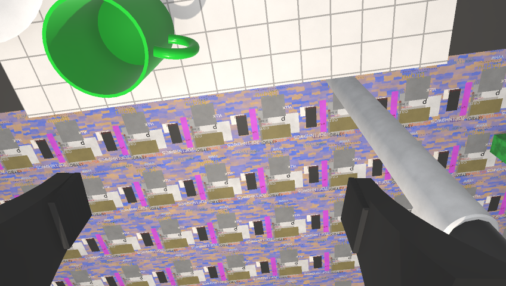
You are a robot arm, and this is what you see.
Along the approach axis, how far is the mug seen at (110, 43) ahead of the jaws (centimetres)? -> Estimated 30 cm.
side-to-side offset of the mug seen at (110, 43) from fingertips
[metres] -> Something like 0.15 m left.
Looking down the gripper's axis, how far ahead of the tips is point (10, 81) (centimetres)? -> 31 cm in the pointing direction.
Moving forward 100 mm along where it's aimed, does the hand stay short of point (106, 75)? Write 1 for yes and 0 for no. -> 1
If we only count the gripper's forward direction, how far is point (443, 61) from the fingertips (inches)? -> About 12 in along the axis.
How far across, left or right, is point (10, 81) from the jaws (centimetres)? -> For point (10, 81): 29 cm left.
